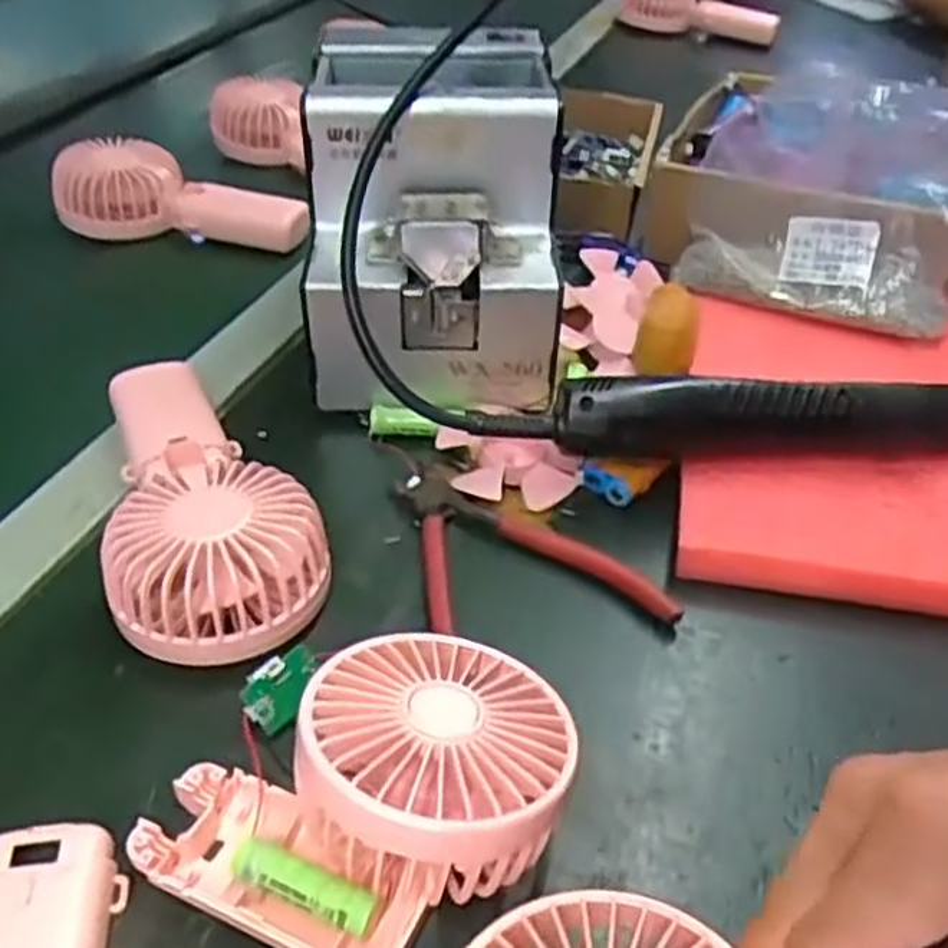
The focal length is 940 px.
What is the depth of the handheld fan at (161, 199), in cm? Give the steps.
Endpoints: (51, 188), (307, 205)
Physical size ≈ 18.3 cm
Apparent size = sqrt((307 - 51)^2 + (205 - 188)^2) = 257 px
Distance = focal length * physical size / apparent size = 940 * 18.3 / 257 = 66.9 cm
